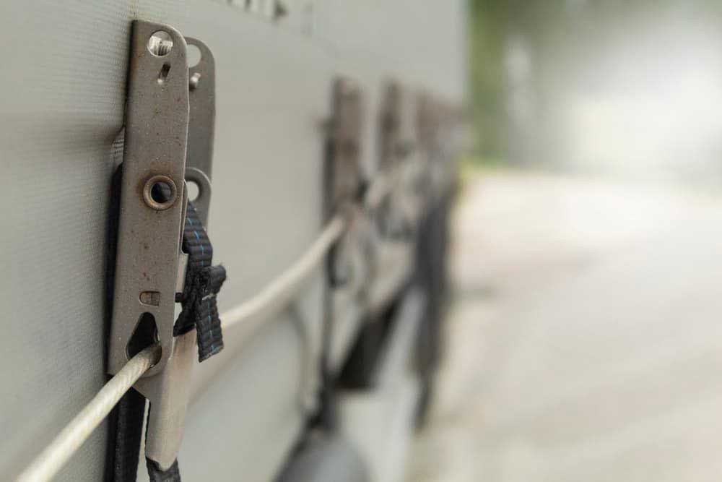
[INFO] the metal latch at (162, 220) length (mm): 236
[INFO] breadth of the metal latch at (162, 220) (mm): 46
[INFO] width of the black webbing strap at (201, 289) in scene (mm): 21
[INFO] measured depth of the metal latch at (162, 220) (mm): 700
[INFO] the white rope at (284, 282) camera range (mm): 961
